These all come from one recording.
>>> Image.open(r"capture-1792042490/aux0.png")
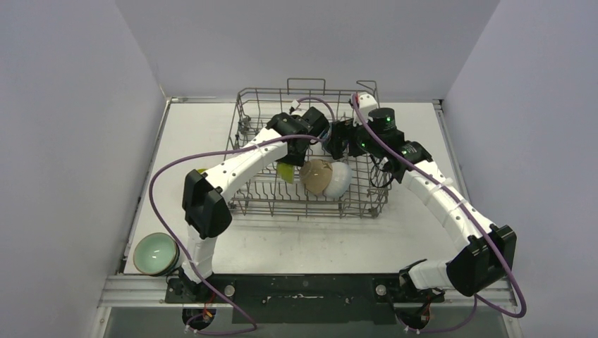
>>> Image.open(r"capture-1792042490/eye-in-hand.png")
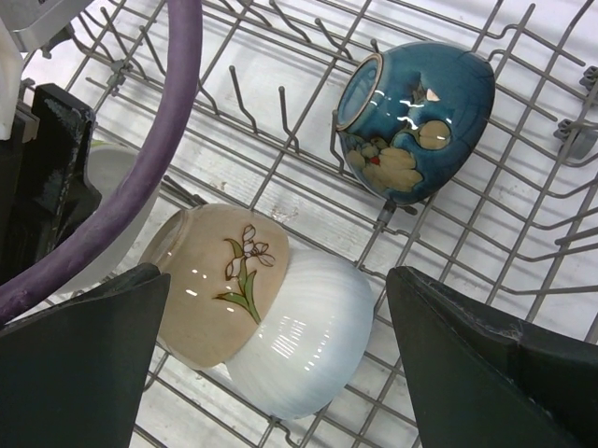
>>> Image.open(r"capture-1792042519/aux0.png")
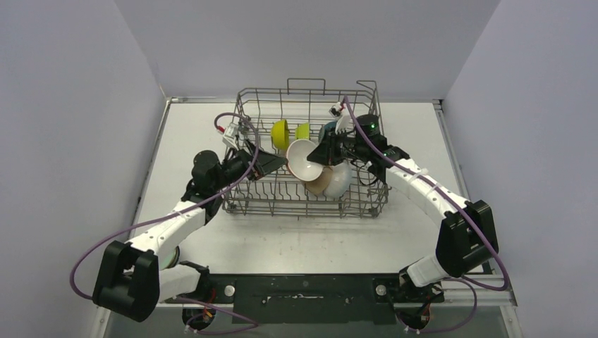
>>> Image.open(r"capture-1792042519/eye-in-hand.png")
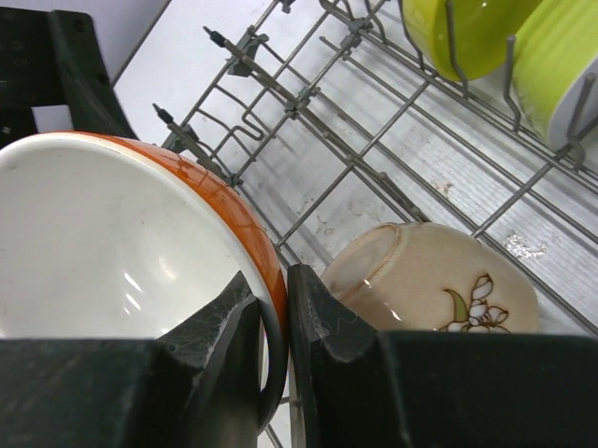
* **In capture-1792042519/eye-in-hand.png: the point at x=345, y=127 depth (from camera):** 0.389 m.
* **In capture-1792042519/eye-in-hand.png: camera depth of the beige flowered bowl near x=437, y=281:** 0.174 m.
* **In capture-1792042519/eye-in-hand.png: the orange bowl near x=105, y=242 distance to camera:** 0.155 m.
